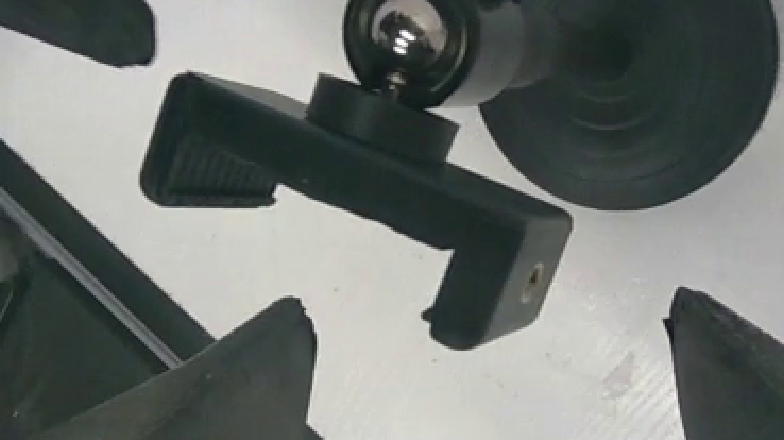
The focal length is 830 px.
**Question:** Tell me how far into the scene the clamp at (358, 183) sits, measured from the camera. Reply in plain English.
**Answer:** Roughly 5.4 in from the viewpoint.

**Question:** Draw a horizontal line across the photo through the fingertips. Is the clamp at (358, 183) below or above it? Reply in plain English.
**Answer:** The clamp at (358, 183) appears above the fingertips in the photo.

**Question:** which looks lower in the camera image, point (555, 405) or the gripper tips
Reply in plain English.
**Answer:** Point (555, 405) is lower in the camera image.

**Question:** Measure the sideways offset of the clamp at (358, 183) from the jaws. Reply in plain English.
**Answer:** Something like 0.8 in left.

